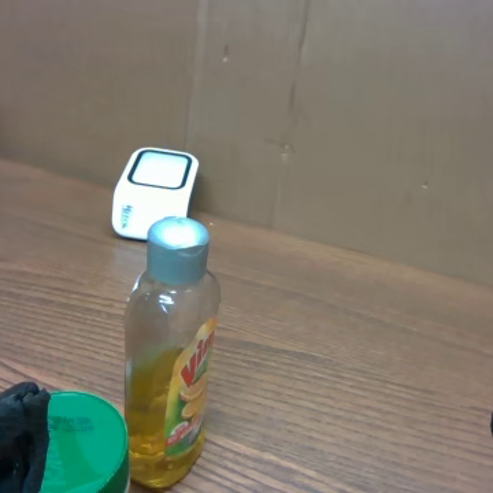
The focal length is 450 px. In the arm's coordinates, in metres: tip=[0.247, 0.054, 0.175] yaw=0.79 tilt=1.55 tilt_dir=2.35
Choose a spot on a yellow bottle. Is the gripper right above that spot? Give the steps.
Yellow bottle: at (177, 292)
Where the gripper would land: below the picture
Gap right in the picture ≈ -0.044 m
Gap up in the picture ≈ 0.120 m
Picture right, in the arm's axes = (cos(yaw), sin(yaw)) = (cos(0.79), sin(0.79)) = (0.704, 0.710)
Picture up, in the arm's axes = (-sin(yaw), cos(yaw)) = (-0.710, 0.704)
Move = gap right × picture right + gap up × picture up = -0.044 × (0.704, 0.710) + 0.120 × (-0.710, 0.704) = (-0.116, 0.053) m
Goal = tip + move = (0.247, 0.054) + (-0.116, 0.053) = (0.131, 0.107) m
Distance to move = √((-0.116)² + 0.053²) = 0.128 m
Lined up (within 0.02 m)? 0.128 ≥ 0.02, so no
